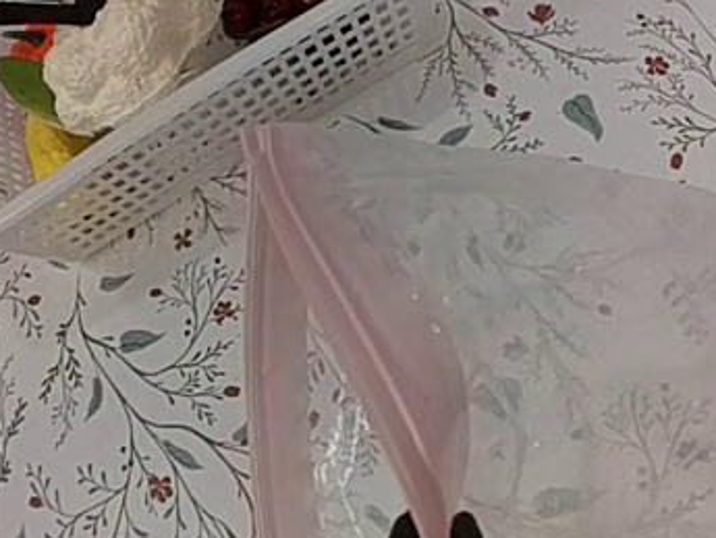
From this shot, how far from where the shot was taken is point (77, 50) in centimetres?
33.1

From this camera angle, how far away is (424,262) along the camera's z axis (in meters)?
0.356

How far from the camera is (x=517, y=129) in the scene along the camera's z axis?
37.5 cm

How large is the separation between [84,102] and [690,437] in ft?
1.095

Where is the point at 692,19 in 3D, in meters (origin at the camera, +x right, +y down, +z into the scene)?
(0.197, -0.144, 0.366)

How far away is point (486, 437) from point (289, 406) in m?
0.101

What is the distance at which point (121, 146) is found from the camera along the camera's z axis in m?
0.342

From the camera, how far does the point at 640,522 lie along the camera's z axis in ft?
0.915

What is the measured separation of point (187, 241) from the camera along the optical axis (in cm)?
41.5

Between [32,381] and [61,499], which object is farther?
[32,381]

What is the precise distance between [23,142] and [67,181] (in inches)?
5.32

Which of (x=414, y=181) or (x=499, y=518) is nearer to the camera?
(x=499, y=518)

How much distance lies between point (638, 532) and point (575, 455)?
45 millimetres

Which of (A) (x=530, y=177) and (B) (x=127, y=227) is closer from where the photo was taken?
(A) (x=530, y=177)

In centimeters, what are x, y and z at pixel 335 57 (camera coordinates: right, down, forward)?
(-1.3, -11.4, 37.0)

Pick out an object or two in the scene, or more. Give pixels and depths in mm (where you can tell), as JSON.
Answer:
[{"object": "clear zip-top bag", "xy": [673, 368]}, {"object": "white slotted basket", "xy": [206, 129], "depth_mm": 371}, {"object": "zipper", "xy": [358, 347]}]

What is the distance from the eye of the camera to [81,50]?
1.085 ft

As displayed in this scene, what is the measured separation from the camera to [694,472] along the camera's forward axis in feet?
0.919
